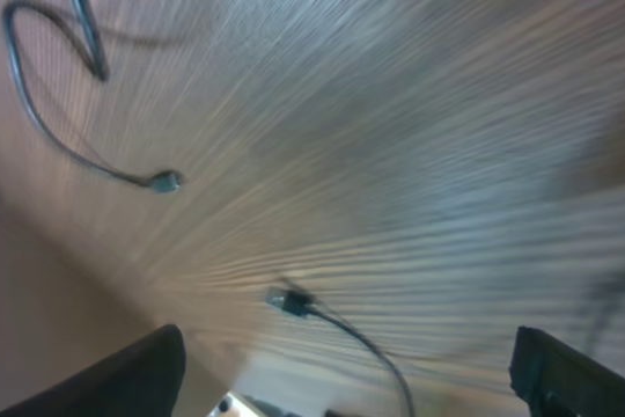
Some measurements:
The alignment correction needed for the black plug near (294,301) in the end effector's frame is 37 mm to the left and 77 mm down.
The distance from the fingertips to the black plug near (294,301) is 142 mm.
